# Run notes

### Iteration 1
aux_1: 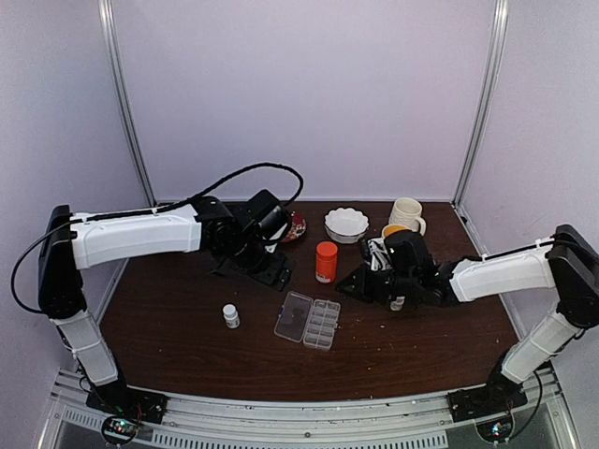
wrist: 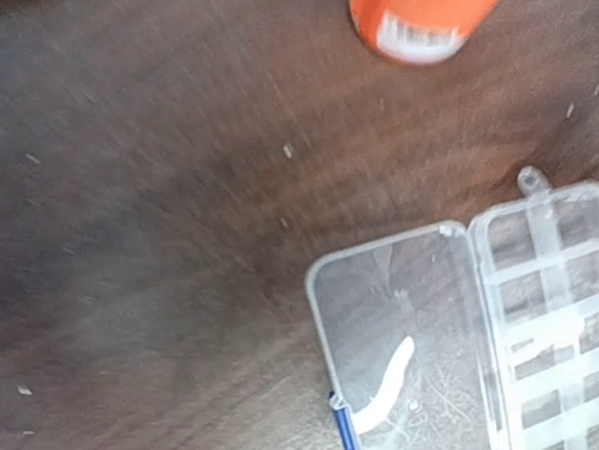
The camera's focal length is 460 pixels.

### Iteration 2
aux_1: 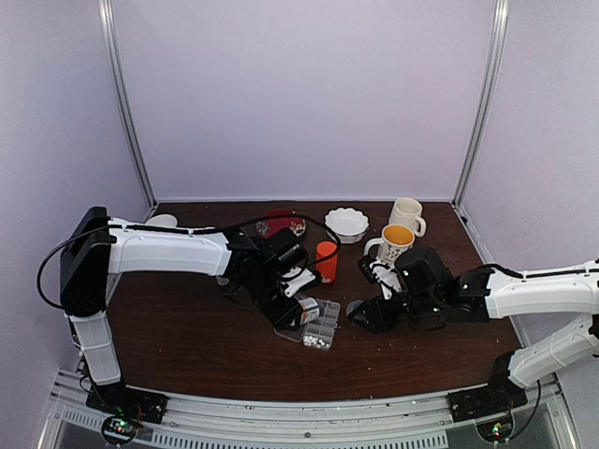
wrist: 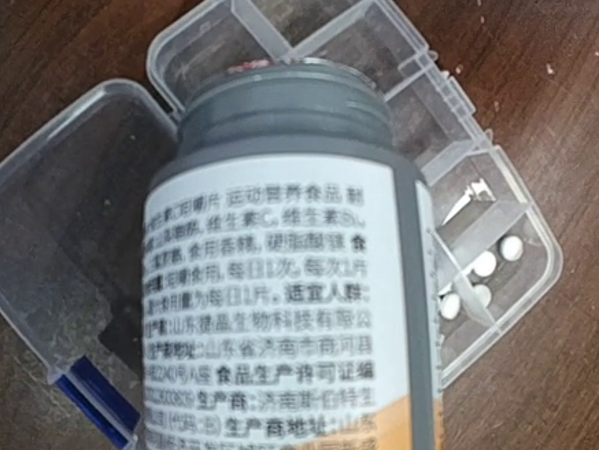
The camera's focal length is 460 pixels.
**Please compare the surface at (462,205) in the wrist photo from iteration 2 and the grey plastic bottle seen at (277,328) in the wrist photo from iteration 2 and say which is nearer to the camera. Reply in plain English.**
The closer one is the grey plastic bottle seen at (277,328) in the wrist photo from iteration 2.

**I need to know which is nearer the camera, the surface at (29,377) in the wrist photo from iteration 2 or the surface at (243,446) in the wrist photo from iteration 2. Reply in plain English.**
That's the surface at (243,446) in the wrist photo from iteration 2.

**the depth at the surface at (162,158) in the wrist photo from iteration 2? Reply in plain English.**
Estimated at 12.9 cm.

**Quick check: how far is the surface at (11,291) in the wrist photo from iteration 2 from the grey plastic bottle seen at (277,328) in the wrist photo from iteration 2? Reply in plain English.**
Best guess: 11.3 cm.

